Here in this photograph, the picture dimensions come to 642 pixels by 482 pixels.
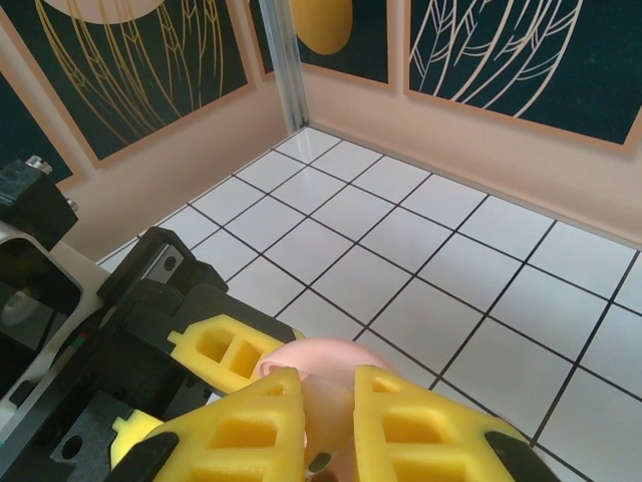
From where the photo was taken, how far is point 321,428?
9.2 centimetres

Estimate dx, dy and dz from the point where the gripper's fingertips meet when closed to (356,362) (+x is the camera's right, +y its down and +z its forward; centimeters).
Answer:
(0.7, -0.3, 1.2)

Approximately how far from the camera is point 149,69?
624mm

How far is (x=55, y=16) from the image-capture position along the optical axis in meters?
0.52

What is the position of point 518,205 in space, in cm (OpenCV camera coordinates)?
(29.1, -5.9, 58.2)

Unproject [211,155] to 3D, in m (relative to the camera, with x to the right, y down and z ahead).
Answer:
(-0.213, -0.175, 0.769)

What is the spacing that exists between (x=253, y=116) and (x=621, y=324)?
0.69 meters

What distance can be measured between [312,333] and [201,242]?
0.837ft

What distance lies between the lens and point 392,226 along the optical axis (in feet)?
1.93

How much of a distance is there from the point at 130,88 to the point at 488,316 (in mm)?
612

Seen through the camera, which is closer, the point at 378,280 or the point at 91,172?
the point at 378,280

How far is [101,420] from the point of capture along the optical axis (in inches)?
4.51

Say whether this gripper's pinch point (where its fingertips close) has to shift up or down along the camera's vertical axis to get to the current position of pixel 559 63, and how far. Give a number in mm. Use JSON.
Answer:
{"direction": "up", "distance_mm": 250}

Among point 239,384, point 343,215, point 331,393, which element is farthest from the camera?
point 343,215

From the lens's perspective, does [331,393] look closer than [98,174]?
Yes

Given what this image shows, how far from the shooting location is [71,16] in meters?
0.53

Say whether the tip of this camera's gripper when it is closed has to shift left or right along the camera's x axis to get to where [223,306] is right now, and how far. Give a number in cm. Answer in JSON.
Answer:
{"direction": "left", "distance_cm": 3.4}

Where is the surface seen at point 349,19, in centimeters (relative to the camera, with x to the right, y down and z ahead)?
(4.7, -36.8, 64.2)

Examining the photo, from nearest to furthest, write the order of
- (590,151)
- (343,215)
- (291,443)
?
(291,443)
(590,151)
(343,215)

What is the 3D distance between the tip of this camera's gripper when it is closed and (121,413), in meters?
0.07

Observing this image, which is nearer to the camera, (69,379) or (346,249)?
(69,379)

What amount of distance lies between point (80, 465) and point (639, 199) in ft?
2.02

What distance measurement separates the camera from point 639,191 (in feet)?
1.59

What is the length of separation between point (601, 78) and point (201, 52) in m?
0.59

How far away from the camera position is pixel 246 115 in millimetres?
790

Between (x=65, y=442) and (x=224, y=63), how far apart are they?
0.72 metres

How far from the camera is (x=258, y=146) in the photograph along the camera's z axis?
33.20 inches
